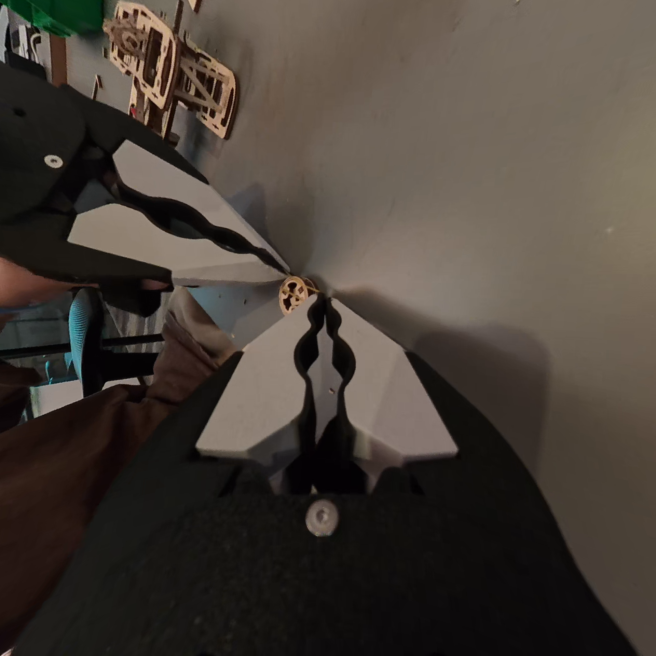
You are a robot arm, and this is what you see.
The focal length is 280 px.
(1) Estimate depth: the spot at pixel (579, 186).
Solution: 8.6 cm
(2) Is the spot at pixel (641, 171) nearer to the camera than the spot at pixel (46, 261), or the other way round?
Solution: the spot at pixel (641, 171)
(3) How far is the spot at pixel (436, 305) from where the picture was taken?
Solution: 11.8 cm
(4) Find the depth of the spot at pixel (540, 437).
Solution: 9.8 cm
